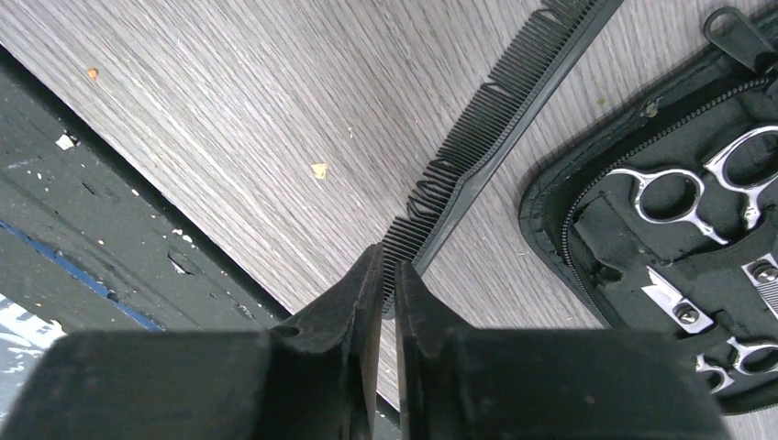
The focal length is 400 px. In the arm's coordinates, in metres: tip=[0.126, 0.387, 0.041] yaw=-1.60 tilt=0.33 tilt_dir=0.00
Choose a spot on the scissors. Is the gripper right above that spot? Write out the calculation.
Scissors: pixel (714, 165)
Going straight down, the gripper lands at: (384, 224)
Gap right in the picture ≈ 0.122 m
Gap up in the picture ≈ 0.036 m
Picture right, in the arm's axes = (cos(yaw), sin(yaw)) = (cos(-1.60), sin(-1.60)) = (-0.029, -1.000)
Picture up, in the arm's axes = (-sin(yaw), cos(yaw)) = (1.000, -0.029)
Move = gap right × picture right + gap up × picture up = 0.122 × (-0.029, -1.000) + 0.036 × (1.000, -0.029) = (0.032, -0.123) m
Goal = tip + move = (0.126, 0.387) + (0.032, -0.123) = (0.158, 0.264) m
Distance to move = √(0.032² + (-0.123)²) = 0.127 m
Lined up (within 0.02 m)? 0.127 ≥ 0.02, so no
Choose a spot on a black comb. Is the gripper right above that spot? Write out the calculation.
Black comb: pixel (558, 34)
Going straight down, the gripper lands at: (384, 224)
Gap right in the picture ≈ 0.058 m
Gap up in the picture ≈ 0.078 m
Picture right, in the arm's axes = (cos(yaw), sin(yaw)) = (cos(-1.60), sin(-1.60)) = (-0.029, -1.000)
Picture up, in the arm's axes = (-sin(yaw), cos(yaw)) = (1.000, -0.029)
Move = gap right × picture right + gap up × picture up = 0.058 × (-0.029, -1.000) + 0.078 × (1.000, -0.029) = (0.076, -0.060) m
Goal = tip + move = (0.126, 0.387) + (0.076, -0.060) = (0.202, 0.327) m
Distance to move = √(0.076² + (-0.060)²) = 0.097 m
Lined up (within 0.02 m)? 0.097 ≥ 0.02, so no
